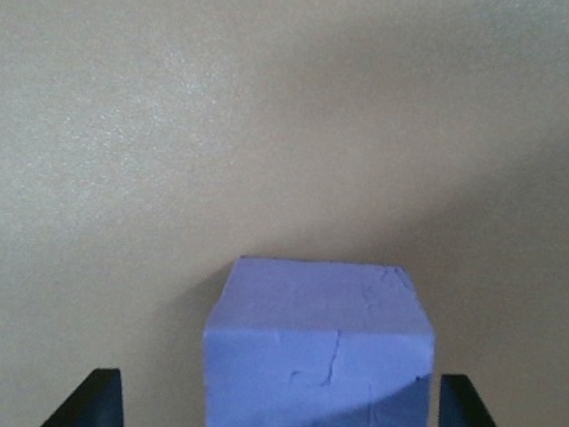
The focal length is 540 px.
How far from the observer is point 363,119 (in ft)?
0.622

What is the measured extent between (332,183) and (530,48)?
8.3 centimetres

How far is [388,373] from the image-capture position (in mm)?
146

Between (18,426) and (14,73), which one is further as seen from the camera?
(18,426)

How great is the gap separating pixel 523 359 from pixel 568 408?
0.029 metres

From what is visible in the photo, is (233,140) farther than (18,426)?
No

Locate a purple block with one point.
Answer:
(318, 408)

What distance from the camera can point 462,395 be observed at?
13.5cm

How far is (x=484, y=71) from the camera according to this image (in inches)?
7.21

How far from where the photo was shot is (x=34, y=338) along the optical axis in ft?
0.710

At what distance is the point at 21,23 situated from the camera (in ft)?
0.623

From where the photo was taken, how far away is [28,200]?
204 mm

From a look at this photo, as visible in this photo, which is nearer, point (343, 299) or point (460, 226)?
point (343, 299)

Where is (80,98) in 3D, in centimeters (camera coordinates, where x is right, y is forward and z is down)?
(-7.2, 19.4, -4.1)

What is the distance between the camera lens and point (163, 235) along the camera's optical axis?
20.4 cm

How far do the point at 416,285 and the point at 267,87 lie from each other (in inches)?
3.60

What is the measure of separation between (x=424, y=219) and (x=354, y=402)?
0.076 meters

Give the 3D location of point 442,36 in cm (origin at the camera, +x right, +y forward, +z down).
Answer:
(5.5, 18.2, -6.1)
